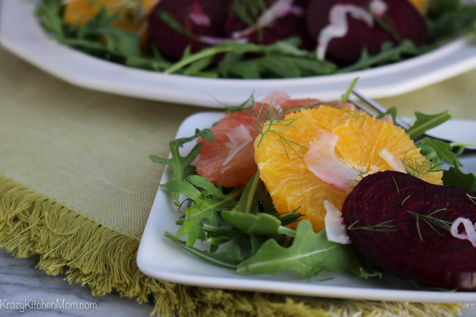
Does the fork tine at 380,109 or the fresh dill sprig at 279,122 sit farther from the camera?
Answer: The fork tine.
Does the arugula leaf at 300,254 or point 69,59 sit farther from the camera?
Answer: Point 69,59.
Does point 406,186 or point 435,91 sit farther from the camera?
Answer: Point 435,91.
